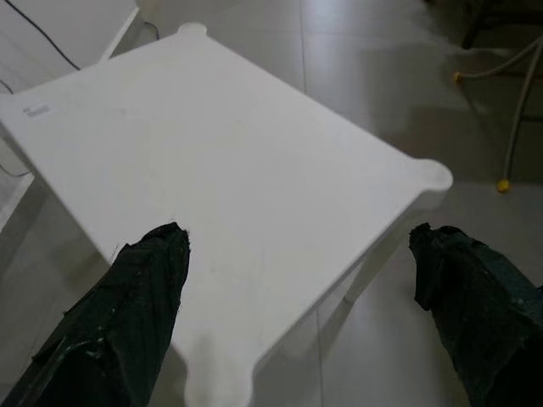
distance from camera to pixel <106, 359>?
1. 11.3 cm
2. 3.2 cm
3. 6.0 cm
3.
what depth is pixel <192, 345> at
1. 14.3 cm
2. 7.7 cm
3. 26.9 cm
3.
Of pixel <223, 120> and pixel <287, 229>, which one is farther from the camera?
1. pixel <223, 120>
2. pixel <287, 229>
1.
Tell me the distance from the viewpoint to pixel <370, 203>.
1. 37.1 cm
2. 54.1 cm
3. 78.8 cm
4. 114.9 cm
1.
